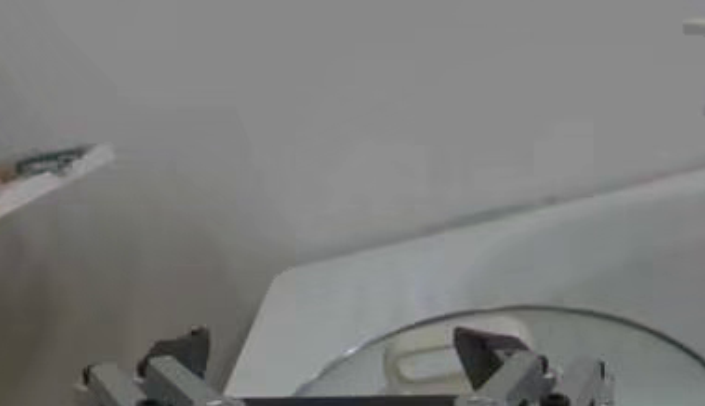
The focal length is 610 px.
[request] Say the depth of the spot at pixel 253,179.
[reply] Roughly 727 millimeters
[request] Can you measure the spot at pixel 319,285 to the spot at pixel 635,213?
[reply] Roughly 319 millimeters
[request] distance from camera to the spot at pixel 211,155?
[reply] Roughly 723 millimeters
